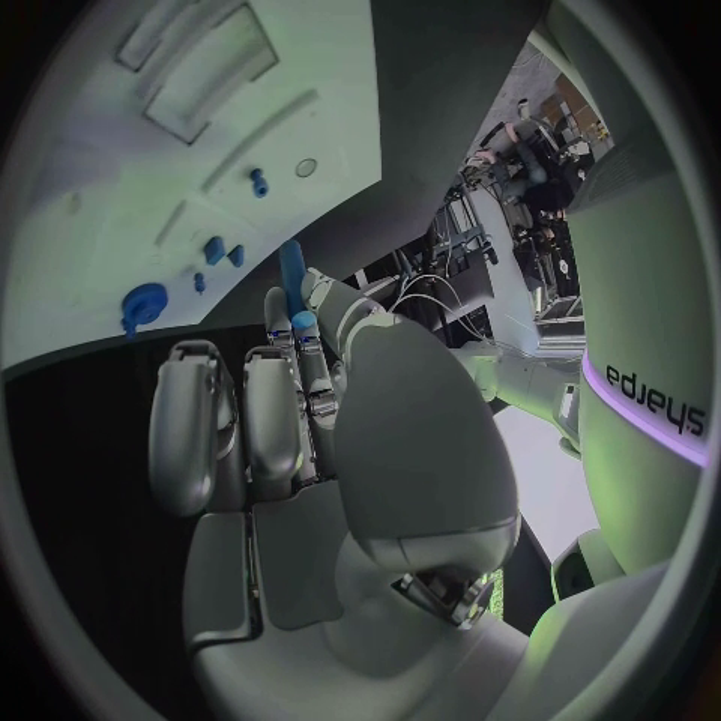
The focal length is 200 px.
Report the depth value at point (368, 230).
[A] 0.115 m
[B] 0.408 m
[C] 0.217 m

B

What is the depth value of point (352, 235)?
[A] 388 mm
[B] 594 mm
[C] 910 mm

A

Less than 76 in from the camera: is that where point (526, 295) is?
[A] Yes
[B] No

B

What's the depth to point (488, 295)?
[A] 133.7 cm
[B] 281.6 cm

A

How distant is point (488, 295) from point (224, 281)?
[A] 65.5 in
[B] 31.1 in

A

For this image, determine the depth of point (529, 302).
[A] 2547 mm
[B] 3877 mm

A

